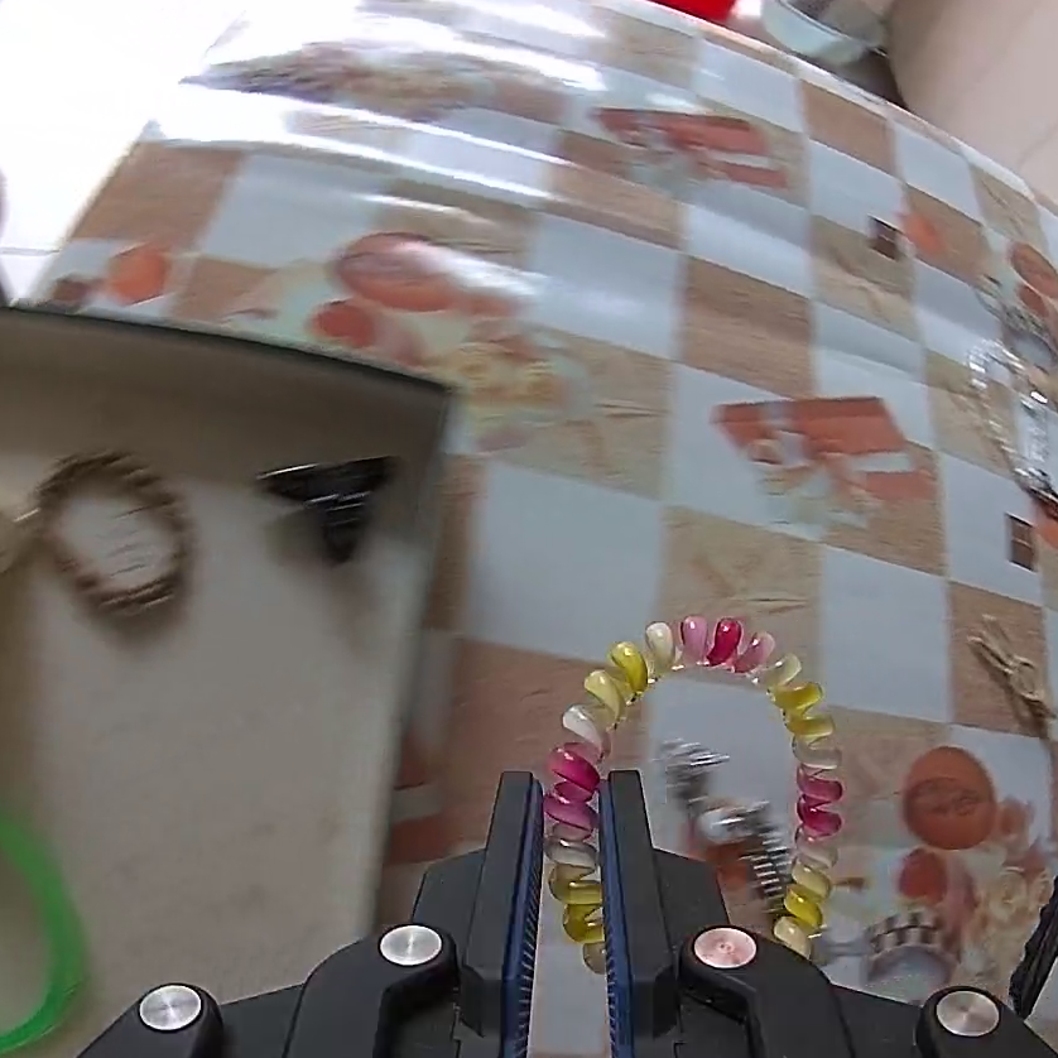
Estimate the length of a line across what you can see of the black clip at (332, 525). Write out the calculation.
Physical size ≈ 3.2 cm
Opposite edges: (326, 463), (337, 565)
Size in pixels = √((337 − 326)² + (565 − 463)²) = 103 px
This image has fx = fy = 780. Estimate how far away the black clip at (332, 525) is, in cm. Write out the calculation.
Depth = focal length × physical size / size in pixels = 780 × 3.2 / 103 = 24.2 cm
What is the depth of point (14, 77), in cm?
87.5
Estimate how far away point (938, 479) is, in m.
0.325
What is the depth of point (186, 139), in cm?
27.2
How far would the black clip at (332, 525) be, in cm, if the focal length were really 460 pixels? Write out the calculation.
Depth = focal length × physical size / size in pixels = 460 × 3.2 / 103 = 14.3 cm
